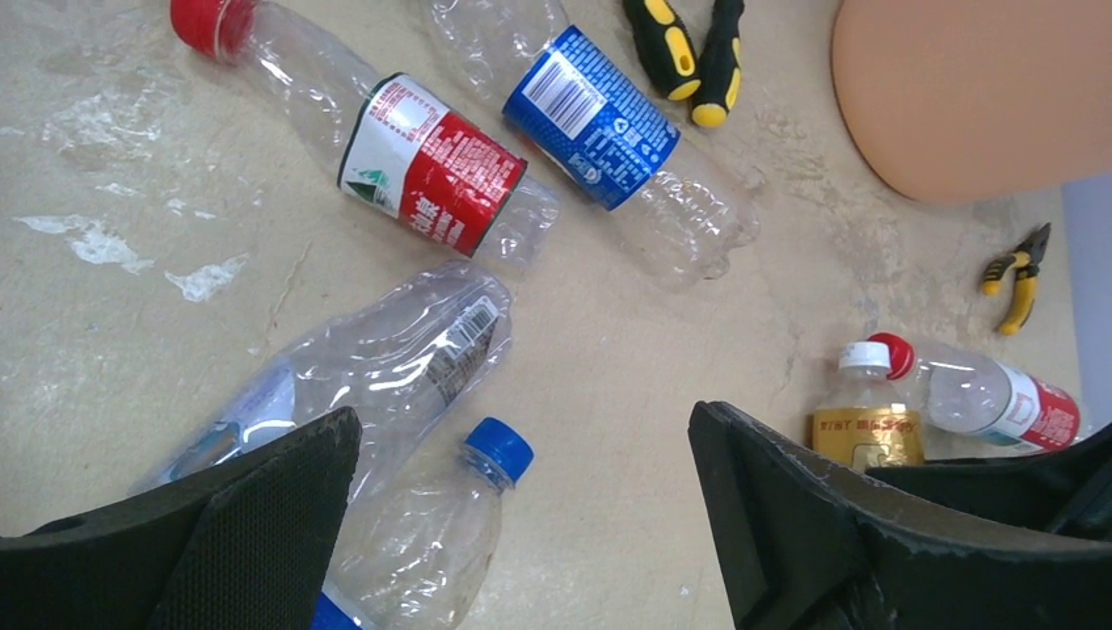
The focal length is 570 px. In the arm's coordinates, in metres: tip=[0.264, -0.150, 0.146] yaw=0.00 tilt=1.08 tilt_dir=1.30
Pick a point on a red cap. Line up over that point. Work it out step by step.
Red cap: pixel (901, 351)
Where the gripper would land: (435, 413)
Offset right in the image ≈ 0.322 m
Offset up in the image ≈ 0.047 m
Image right, in the arm's axes = (cos(yaw), sin(yaw)) = (cos(0.00), sin(0.00)) = (1.000, 0.000)
Image up, in the arm's axes = (-sin(yaw), cos(yaw)) = (0.000, 1.000)
Move = offset right × image right + offset up × image up = 0.322 × (1.000, 0.000) + 0.047 × (0.000, 1.000) = (0.322, 0.047) m
Target = tip + move = (0.264, -0.150) + (0.322, 0.047) = (0.586, -0.103) m
Length of the move = √(0.322² + 0.047²) = 0.325 m
Lined up already (within 0.02 m)? 0.325 ≥ 0.02, so no
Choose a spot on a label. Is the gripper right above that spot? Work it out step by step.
Label: pixel (577, 105)
Where the gripper would land: (435, 413)
Offset right in the image ≈ 0.055 m
Offset up in the image ≈ 0.144 m
Image right, in the arm's axes = (cos(yaw), sin(yaw)) = (cos(0.00), sin(0.00)) = (1.000, 0.000)
Image up, in the arm's axes = (-sin(yaw), cos(yaw)) = (0.000, 1.000)
Move = offset right × image right + offset up × image up = 0.055 × (1.000, 0.000) + 0.144 × (0.000, 1.000) = (0.055, 0.144) m
Target = tip + move = (0.264, -0.150) + (0.055, 0.144) = (0.319, -0.006) m
Length of the move = √(0.055² + 0.144²) = 0.154 m
Lined up (within 0.02 m)? 0.154 ≥ 0.02, so no
